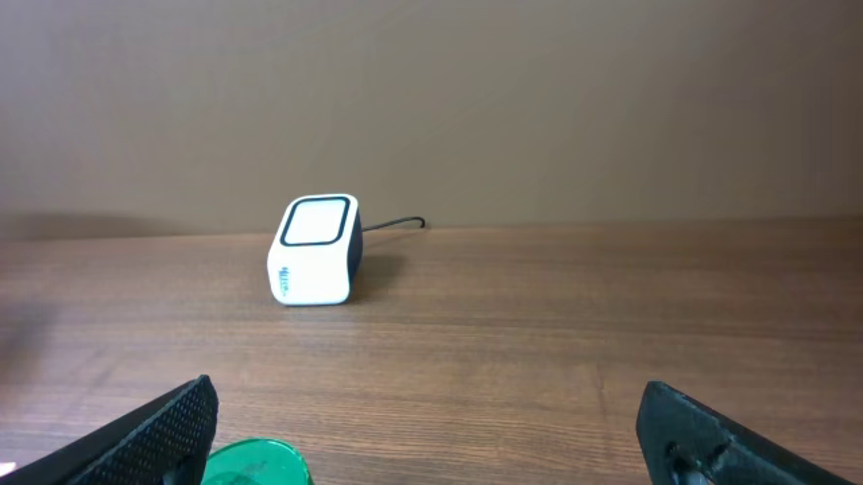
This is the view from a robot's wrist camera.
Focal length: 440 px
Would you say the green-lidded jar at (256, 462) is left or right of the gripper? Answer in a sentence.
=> To bring the tool in line with the green-lidded jar at (256, 462), nudge it left.
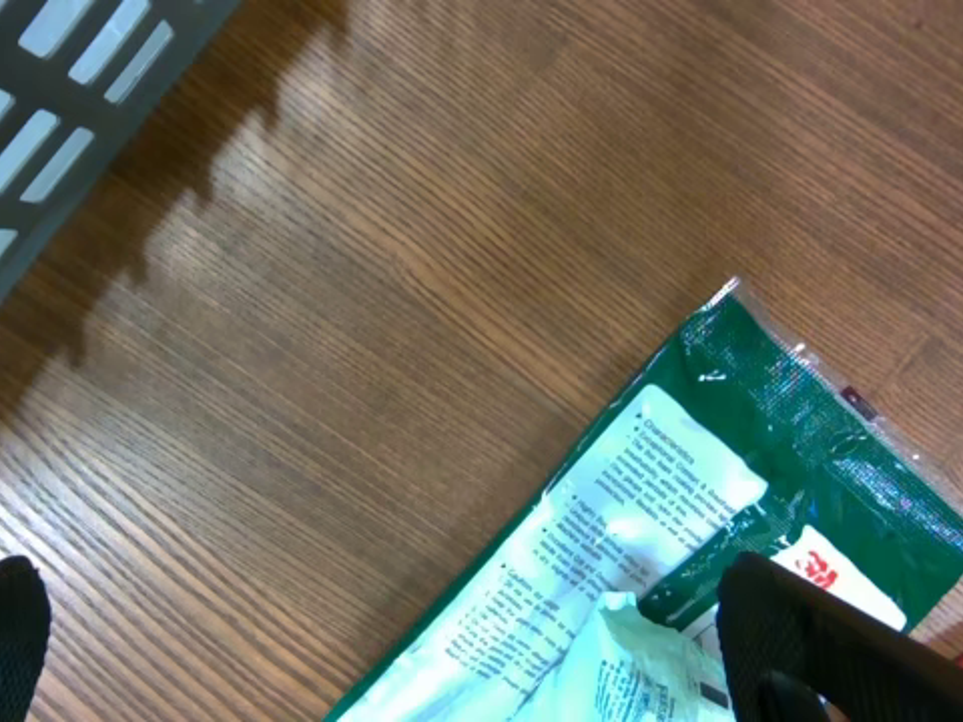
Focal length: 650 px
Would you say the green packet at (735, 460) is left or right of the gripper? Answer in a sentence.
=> To bring the tool in line with the green packet at (735, 460), nudge it right.
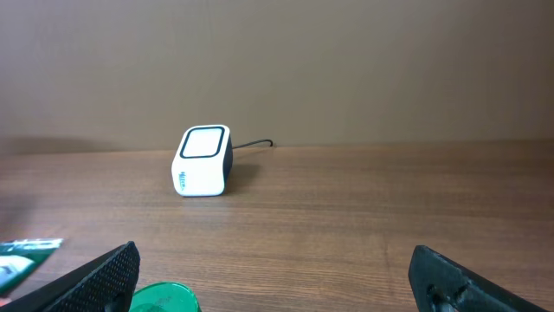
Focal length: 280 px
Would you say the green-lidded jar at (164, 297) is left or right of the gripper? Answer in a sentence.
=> To bring the tool in line with the green-lidded jar at (164, 297), nudge it left.
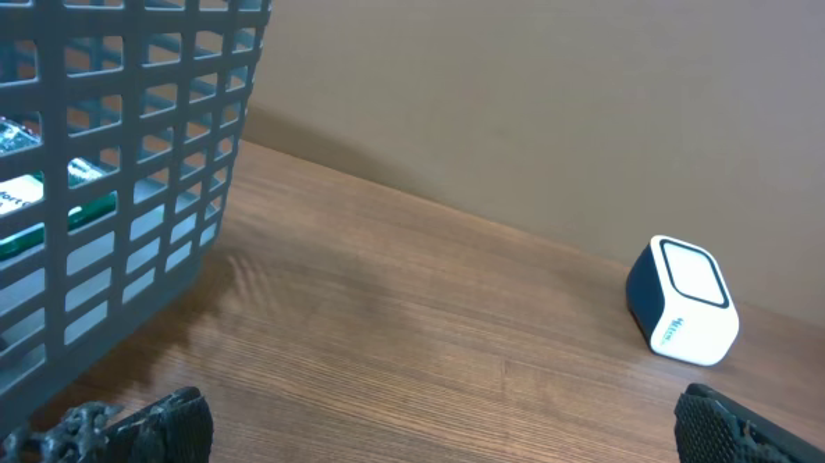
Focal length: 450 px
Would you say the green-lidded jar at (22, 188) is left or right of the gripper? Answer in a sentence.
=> To bring the tool in line with the green-lidded jar at (22, 188), nudge it left.
